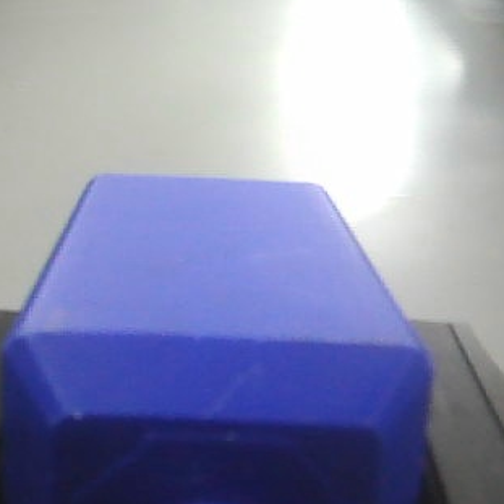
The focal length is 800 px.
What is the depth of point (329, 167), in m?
2.076
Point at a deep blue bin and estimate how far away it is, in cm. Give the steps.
Pixel: (217, 375)
Edge pixels: (4, 398), (427, 401)
Apparent size = sqrt((427 - 4)^2 + (401 - 398)^2) = 423 px
Actual size: about 4.2 cm
Distance from the camera = focal length * actual size / apparent size = 800 * 4.2 / 423 = 7.9 cm
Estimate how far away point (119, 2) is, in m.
3.262
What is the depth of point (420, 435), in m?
0.081
